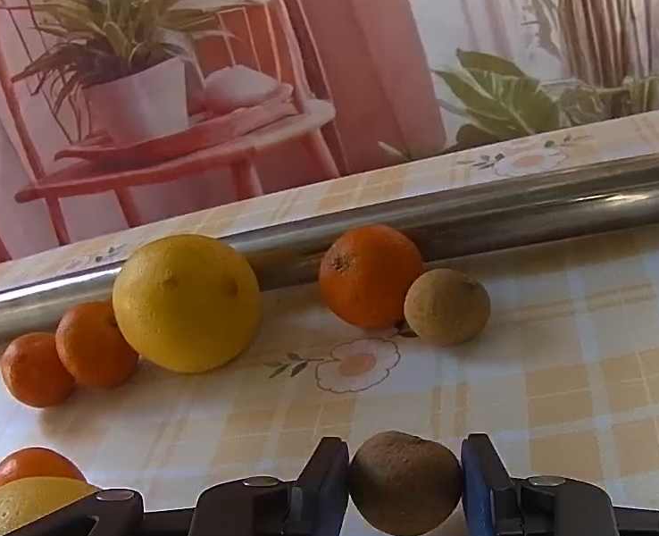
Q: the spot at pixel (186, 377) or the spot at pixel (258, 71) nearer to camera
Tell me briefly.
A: The spot at pixel (186, 377) is closer.
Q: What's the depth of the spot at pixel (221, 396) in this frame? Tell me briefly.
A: 9.8 inches.
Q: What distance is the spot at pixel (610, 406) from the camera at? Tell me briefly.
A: 7.0 inches, roughly.
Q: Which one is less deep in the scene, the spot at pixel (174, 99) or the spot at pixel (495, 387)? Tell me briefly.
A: It looks like the spot at pixel (495, 387) is nearer.
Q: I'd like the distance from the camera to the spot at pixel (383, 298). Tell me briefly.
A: Somewhere near 9.3 inches.
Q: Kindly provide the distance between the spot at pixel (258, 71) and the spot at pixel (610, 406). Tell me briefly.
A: roughly 23.5 inches
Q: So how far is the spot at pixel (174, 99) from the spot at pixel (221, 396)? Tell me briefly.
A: About 22.0 inches, straight-line.
